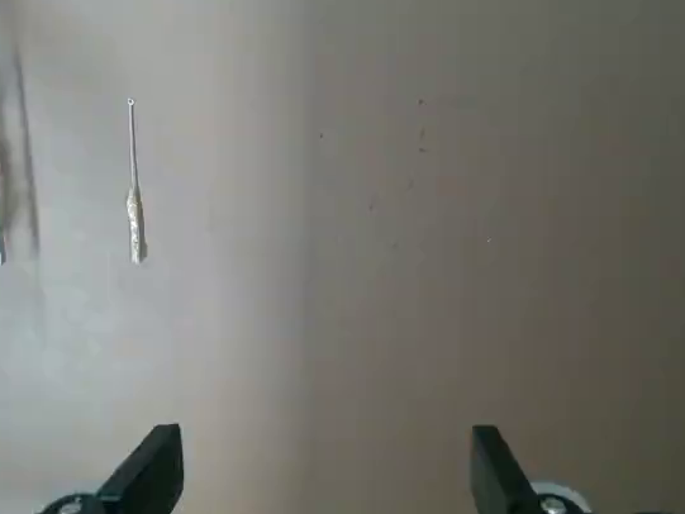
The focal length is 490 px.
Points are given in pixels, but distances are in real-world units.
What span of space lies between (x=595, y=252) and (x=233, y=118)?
46.1cm

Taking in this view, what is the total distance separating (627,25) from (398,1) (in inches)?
10.22

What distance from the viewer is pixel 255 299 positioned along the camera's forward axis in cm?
61.4

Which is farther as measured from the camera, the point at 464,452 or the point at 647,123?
the point at 464,452

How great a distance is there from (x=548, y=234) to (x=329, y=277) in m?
0.27

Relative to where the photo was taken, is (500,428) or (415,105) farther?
(500,428)

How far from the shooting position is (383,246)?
594 mm

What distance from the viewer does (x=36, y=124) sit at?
599 mm

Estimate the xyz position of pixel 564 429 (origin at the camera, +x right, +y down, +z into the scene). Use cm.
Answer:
(28.3, 22.1, 61.3)

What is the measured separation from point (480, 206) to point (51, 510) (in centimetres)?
54.3

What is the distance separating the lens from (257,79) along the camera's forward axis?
57.5cm

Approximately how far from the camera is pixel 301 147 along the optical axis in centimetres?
58.3

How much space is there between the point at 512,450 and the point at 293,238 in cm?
39.0

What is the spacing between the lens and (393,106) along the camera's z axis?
0.57m

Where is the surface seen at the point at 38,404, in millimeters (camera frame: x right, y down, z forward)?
(-401, 195, 654)

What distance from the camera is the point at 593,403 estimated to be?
1.988 feet

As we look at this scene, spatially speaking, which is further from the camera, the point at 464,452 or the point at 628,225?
the point at 464,452

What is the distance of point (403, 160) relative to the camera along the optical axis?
578 millimetres

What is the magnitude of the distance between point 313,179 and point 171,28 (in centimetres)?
23.8

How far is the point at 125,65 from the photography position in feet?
1.91

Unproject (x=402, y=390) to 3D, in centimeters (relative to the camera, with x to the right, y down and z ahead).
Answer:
(7.6, 17.0, 62.0)
